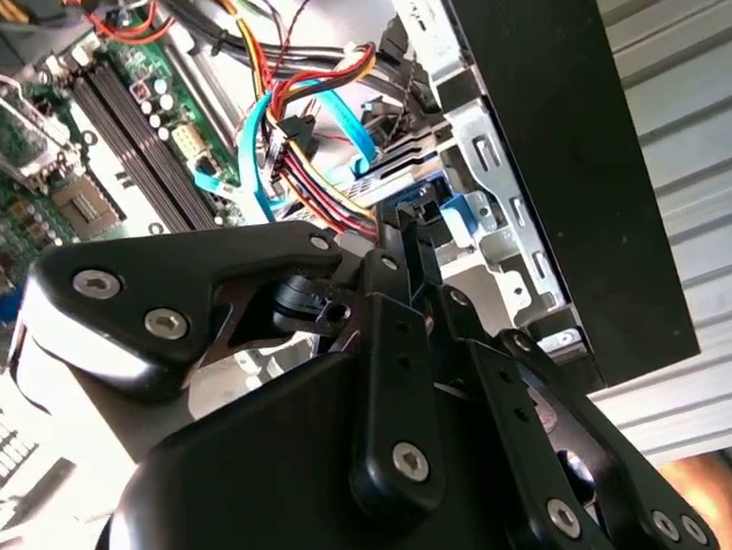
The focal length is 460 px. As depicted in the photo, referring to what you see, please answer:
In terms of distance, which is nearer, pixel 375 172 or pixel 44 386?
pixel 44 386

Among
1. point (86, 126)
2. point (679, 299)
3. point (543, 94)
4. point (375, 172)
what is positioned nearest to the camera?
point (543, 94)

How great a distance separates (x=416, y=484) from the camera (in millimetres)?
62

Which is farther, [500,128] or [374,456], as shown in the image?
[500,128]

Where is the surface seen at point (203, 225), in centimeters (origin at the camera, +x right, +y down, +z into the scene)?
(-11.9, -3.6, 33.4)

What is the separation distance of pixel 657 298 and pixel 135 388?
0.165 meters

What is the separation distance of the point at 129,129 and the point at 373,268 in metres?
0.270

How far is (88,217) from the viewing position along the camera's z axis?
0.345 meters

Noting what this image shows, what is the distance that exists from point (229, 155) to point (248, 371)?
0.175 meters

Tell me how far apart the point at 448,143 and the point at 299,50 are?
0.353ft

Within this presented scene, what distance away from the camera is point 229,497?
5.5cm

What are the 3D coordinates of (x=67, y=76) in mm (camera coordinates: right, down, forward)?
(-189, -126, 286)

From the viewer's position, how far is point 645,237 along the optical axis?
151 millimetres

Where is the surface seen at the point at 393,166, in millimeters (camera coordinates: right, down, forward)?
(13, -51, 216)

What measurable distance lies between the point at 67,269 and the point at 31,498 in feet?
1.210

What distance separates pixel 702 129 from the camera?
0.973ft

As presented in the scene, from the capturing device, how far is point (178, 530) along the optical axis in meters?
0.050

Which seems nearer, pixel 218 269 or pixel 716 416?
pixel 218 269

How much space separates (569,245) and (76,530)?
0.293 meters

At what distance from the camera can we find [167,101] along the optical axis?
295mm

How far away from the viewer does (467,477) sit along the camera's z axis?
7.5 cm

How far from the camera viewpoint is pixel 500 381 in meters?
0.092

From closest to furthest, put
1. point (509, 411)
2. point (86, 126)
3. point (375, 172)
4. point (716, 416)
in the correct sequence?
1. point (509, 411)
2. point (375, 172)
3. point (86, 126)
4. point (716, 416)
